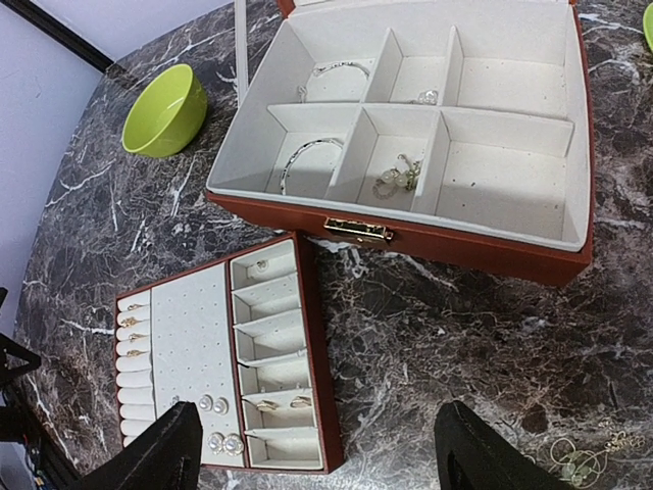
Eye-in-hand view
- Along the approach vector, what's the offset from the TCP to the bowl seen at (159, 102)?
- 34.6 centimetres along the approach axis.
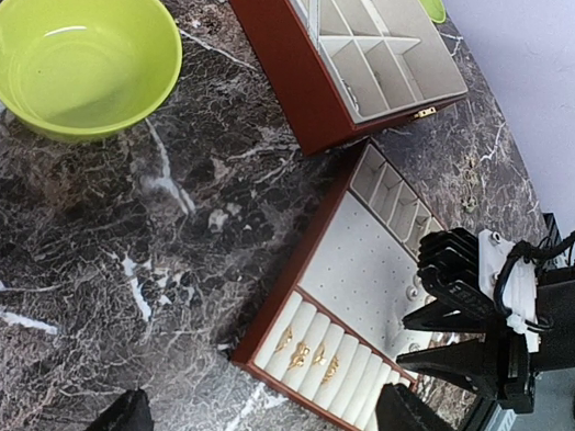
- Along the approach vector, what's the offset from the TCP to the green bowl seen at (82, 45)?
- 17.2 centimetres along the approach axis.
